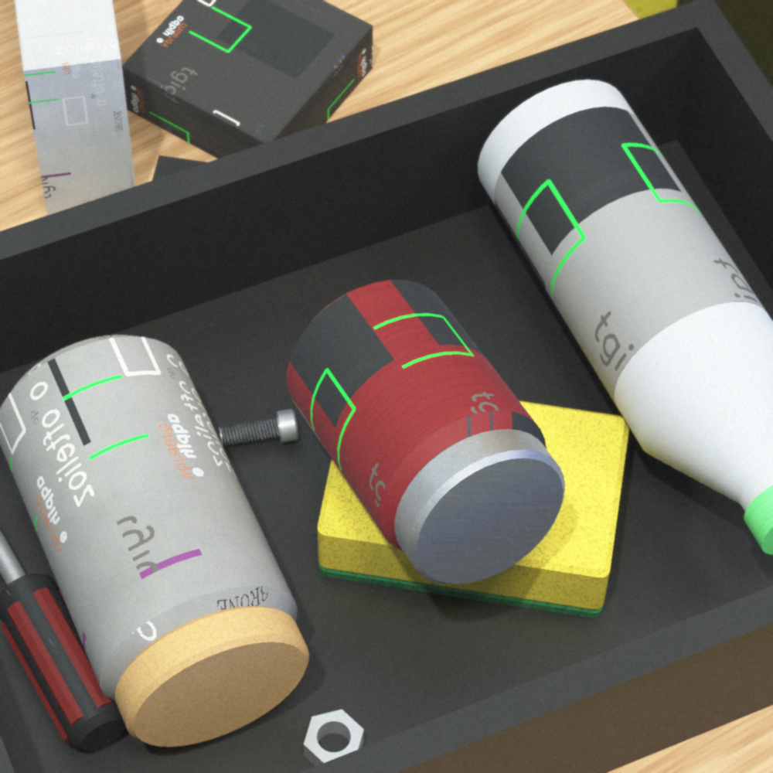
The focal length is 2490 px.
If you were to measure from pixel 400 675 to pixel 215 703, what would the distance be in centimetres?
8.0

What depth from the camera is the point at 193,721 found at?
87.2 cm

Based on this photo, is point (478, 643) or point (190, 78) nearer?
point (478, 643)

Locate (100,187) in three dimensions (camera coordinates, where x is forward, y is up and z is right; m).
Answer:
(1.017, 0.081, -0.117)

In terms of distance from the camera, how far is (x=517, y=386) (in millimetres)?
984

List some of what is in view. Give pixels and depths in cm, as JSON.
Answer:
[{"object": "nut", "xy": [328, 727], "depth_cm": 89.6}, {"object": "jar", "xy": [151, 540], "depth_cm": 85.5}]

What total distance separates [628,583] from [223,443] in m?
0.17

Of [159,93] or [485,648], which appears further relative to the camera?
[159,93]

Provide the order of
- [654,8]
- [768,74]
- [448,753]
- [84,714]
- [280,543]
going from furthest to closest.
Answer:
[654,8] > [768,74] > [280,543] > [84,714] > [448,753]

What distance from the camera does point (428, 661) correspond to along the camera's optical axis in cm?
91.8

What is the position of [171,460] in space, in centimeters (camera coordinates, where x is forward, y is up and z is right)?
(87.5, -2.6, -7.6)

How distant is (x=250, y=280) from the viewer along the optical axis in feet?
3.30

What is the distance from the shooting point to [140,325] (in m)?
1.00

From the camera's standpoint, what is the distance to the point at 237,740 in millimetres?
900

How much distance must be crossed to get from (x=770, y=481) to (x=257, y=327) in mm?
227

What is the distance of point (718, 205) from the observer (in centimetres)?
103.4

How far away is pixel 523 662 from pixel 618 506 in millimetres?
77

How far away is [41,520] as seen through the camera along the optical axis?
887 millimetres
